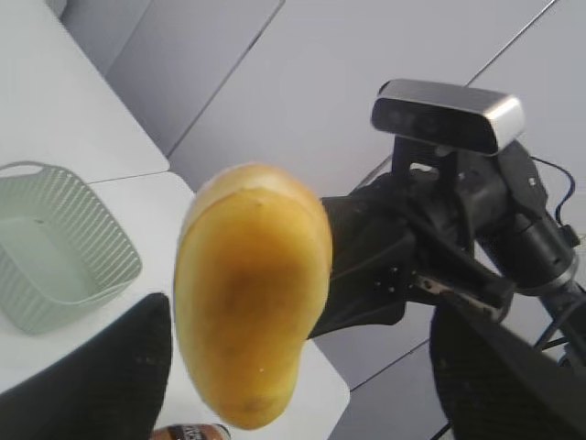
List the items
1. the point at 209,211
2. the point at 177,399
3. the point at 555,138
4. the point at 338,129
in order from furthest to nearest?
the point at 338,129 > the point at 555,138 > the point at 177,399 > the point at 209,211

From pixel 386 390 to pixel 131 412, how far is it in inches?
44.44

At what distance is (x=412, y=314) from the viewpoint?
3.391 ft

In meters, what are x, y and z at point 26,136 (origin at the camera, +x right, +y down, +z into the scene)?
(-0.455, -0.117, 0.773)

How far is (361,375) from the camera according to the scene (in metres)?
1.124

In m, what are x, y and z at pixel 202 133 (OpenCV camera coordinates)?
(-0.225, -0.178, 1.117)

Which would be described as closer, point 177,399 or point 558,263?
point 558,263

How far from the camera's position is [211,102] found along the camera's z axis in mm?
1093

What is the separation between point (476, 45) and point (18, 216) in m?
0.818

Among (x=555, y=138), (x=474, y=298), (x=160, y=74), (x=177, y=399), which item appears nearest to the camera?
(x=474, y=298)

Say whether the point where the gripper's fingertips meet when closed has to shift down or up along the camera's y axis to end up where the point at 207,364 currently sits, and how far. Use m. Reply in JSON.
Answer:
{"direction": "down", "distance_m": 0.020}

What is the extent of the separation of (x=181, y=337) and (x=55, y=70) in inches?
38.76

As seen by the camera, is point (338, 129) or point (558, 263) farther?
point (338, 129)

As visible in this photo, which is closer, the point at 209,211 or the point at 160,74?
the point at 209,211

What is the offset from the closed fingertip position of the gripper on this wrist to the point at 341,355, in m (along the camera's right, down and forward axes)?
(0.117, 0.340, 1.000)

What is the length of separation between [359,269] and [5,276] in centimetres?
46.7

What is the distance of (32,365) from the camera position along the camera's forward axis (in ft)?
1.761

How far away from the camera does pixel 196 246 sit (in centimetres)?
13.5

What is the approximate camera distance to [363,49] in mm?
929

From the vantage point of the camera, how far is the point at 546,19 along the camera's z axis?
79.7 cm

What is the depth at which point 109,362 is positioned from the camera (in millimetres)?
84

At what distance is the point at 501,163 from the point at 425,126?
0.348 ft

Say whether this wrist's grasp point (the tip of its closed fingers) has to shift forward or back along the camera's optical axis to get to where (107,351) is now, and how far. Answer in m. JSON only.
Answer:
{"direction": "back", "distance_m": 0.034}

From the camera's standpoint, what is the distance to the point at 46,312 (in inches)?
20.40

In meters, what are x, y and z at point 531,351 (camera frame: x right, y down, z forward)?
(0.046, 0.028, 0.087)

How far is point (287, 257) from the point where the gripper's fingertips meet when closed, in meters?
0.021

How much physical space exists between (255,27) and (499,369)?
1028mm
